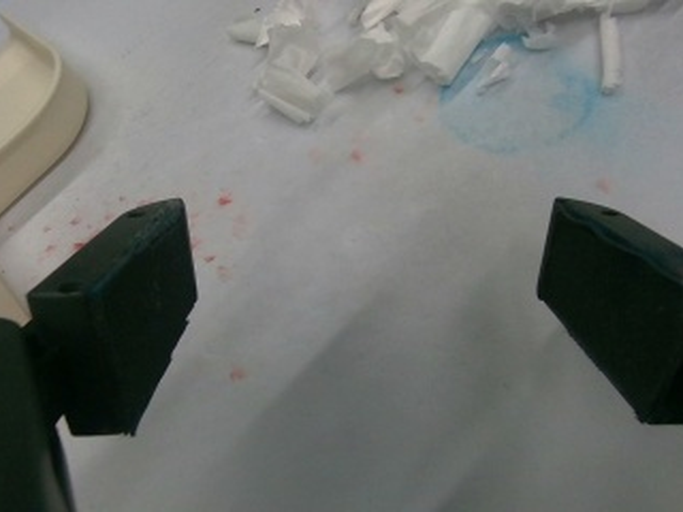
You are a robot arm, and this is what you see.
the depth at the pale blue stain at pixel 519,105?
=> It's 5.5 inches away.
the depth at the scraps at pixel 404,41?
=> It's 5.8 inches away.
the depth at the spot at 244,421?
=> It's 4.6 inches away.
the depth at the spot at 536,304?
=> It's 4.5 inches away.
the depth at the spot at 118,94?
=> It's 7.6 inches away.
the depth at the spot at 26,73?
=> It's 8.4 inches away.
